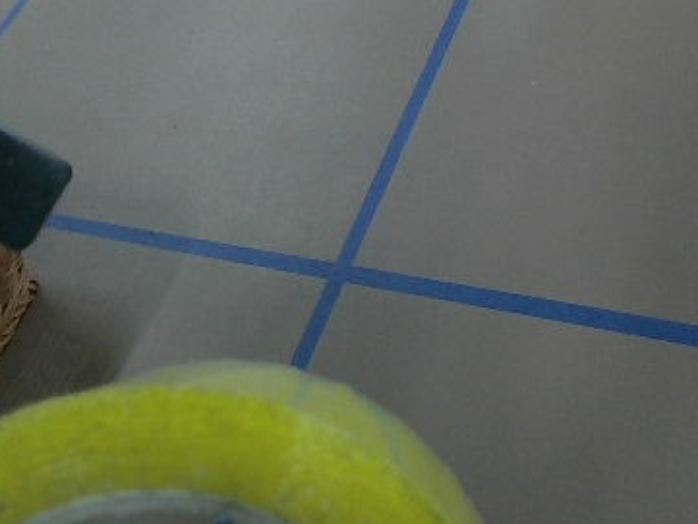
the point at <41, 207> camera distance (cm) = 19.2
the point at <627, 360> depth value (cm) = 38.6
depth to the point at <378, 157> (cm) = 50.4
viewer distance to the point at <420, 395> (cm) = 41.5
